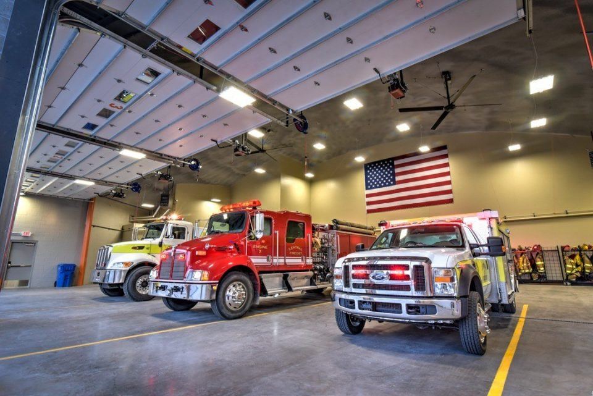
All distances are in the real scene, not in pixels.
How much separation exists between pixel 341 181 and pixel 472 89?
379 inches

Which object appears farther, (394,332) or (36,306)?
(36,306)

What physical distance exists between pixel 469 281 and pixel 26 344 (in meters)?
6.46

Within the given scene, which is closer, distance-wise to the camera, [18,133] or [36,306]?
[18,133]

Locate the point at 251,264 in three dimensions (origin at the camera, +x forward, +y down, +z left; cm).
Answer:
(664, 154, 103)

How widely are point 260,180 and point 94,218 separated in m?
10.7

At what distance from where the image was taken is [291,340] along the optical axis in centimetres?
439

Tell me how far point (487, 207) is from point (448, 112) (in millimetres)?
7609

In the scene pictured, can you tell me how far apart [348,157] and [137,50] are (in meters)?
14.9

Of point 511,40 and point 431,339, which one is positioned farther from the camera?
point 511,40

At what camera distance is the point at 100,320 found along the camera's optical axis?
20.2 ft

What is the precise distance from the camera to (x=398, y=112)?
43.0ft

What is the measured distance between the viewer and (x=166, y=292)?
20.5ft

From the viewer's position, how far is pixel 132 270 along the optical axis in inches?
364

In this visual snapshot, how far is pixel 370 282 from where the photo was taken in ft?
13.1

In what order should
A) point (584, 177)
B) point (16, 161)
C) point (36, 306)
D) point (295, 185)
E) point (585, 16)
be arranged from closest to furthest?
point (16, 161) < point (585, 16) < point (36, 306) < point (584, 177) < point (295, 185)

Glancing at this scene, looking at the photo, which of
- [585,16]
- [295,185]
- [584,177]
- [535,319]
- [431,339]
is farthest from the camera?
[295,185]

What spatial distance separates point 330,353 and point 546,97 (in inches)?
477

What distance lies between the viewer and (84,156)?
1112 cm

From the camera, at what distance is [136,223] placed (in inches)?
768

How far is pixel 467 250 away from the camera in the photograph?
430cm

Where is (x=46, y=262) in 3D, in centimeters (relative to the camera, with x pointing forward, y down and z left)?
(1669, 372, 1446)

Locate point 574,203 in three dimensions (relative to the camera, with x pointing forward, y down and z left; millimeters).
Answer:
(12875, 248, -12427)
